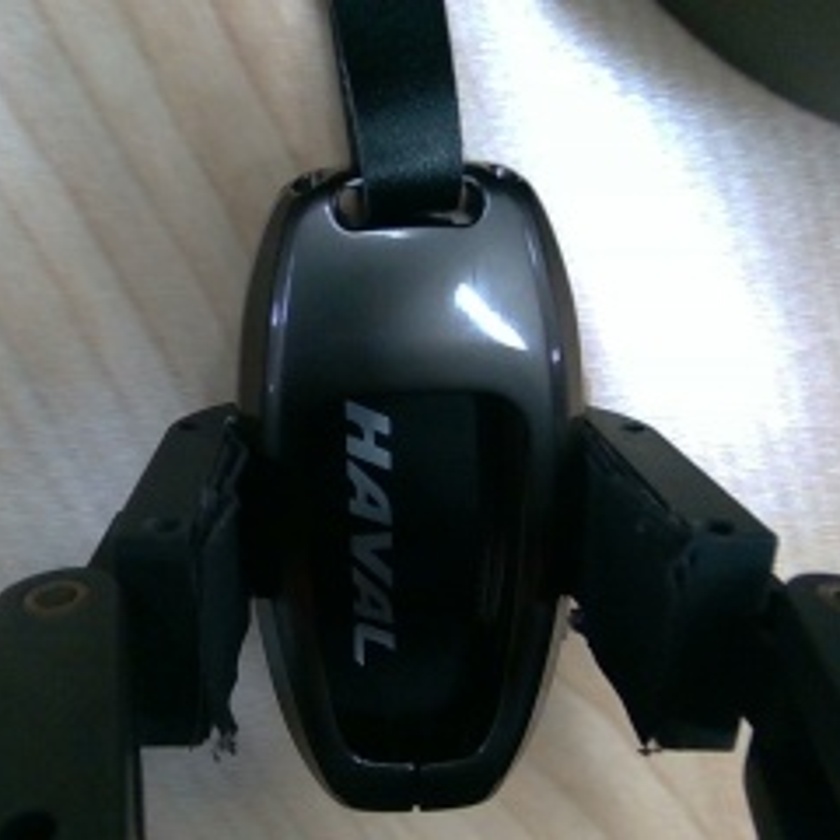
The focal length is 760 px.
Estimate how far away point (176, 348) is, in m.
0.104
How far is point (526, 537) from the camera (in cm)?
8.2
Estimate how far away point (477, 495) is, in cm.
8.2
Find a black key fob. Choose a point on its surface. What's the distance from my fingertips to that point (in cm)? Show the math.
Where the fingertips would meet: at (398, 463), depth ≈ 11.2 cm
Black key fob: at (407, 337), depth ≈ 7.7 cm
Forward = object depth - fingertip depth = 7.7 - 11.2 = -3.5 cm
Right of the fingertips ≈ -0.2 cm
Down from the fingertips ≈ -1.5 cm
Distance = sqrt(forward^2 + right^2 + down^2) = sqrt((-3.5)^2 + (-0.2)^2 + (-1.5)^2) = 3.8 cm
